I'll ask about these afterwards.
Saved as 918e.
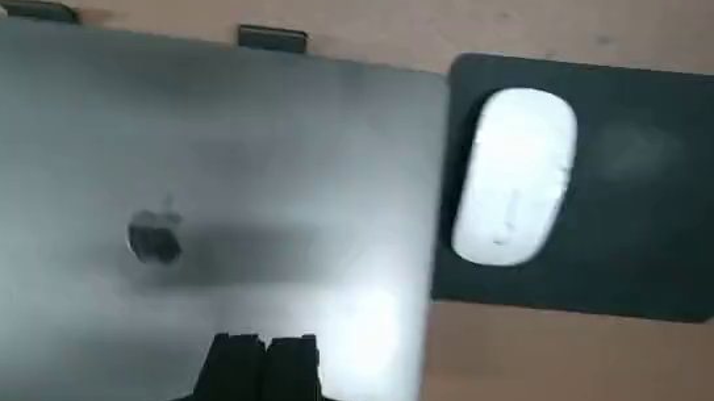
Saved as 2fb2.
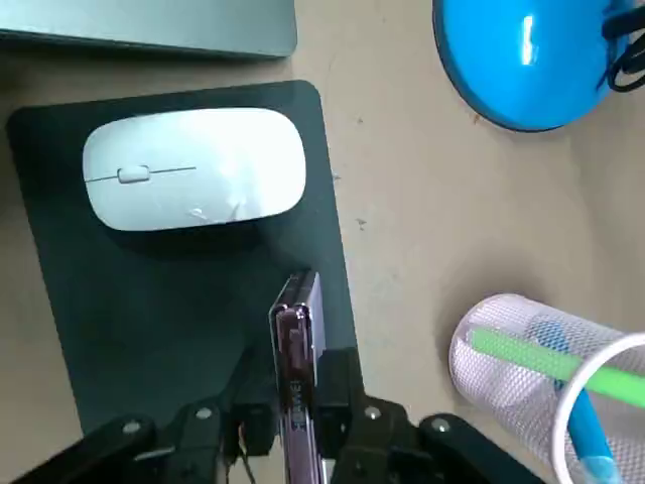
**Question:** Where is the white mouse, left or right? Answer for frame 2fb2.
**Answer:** left

